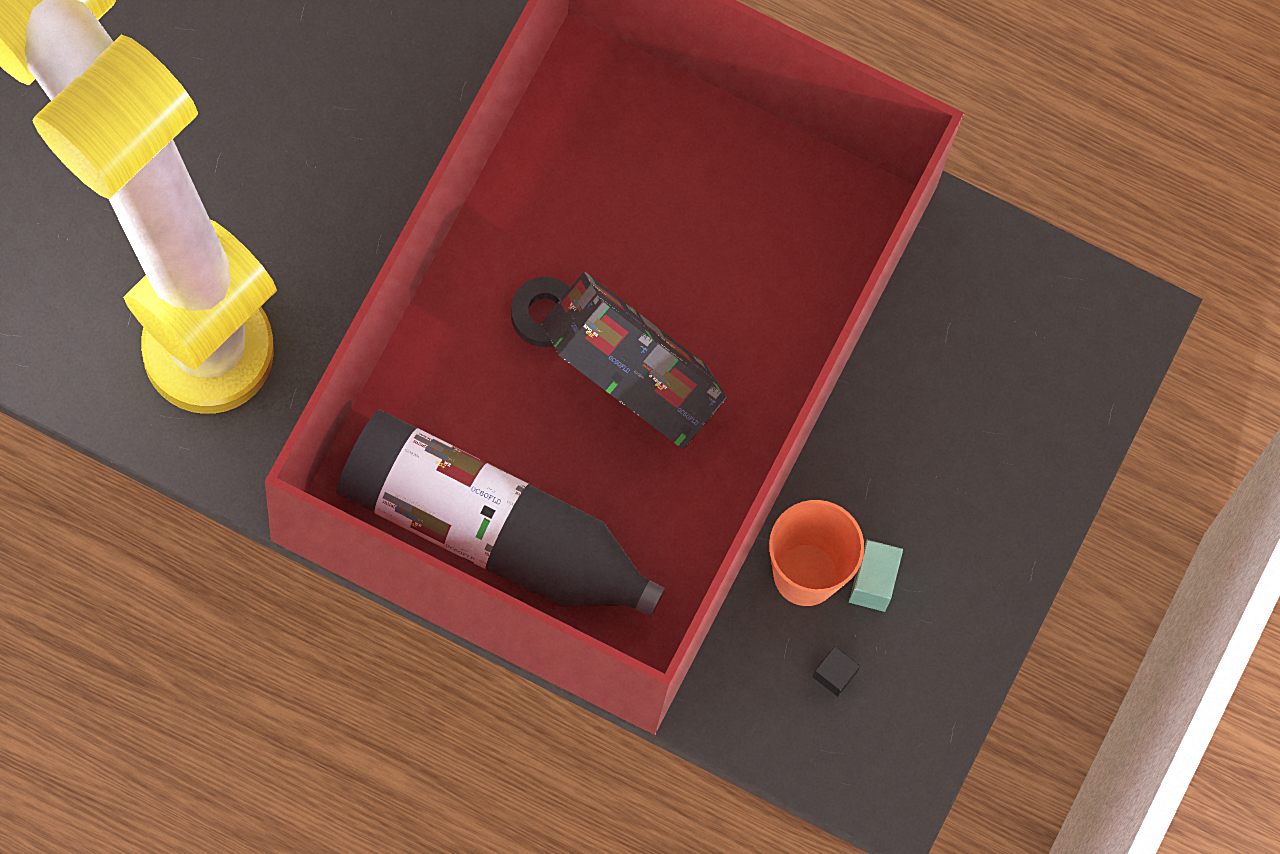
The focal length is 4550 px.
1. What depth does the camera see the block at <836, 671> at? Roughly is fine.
14 feet
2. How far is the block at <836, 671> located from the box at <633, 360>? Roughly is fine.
1 foot
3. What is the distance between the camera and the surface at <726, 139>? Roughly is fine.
14 feet
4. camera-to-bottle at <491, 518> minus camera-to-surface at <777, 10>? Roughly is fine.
-3 feet
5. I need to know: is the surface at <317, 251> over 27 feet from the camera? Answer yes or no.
No
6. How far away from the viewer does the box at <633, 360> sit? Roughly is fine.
14 feet
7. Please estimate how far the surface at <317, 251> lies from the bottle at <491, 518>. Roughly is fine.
1 foot
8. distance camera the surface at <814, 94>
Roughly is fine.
14 feet
